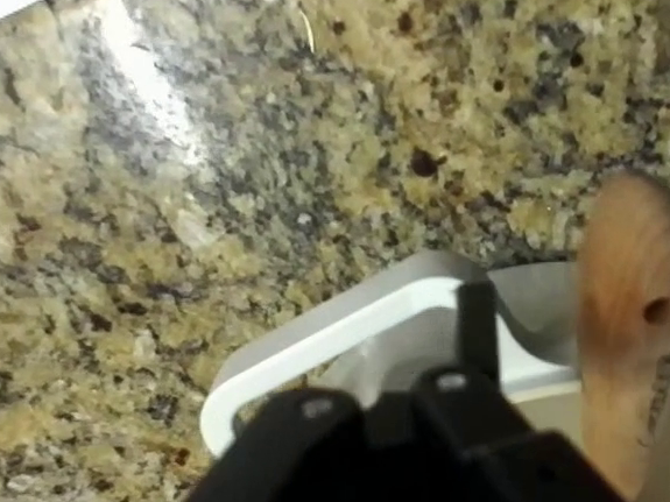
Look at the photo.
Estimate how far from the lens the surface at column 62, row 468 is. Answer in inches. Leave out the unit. 13.9
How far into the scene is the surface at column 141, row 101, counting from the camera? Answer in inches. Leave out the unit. 11.5
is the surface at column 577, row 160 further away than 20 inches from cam No.
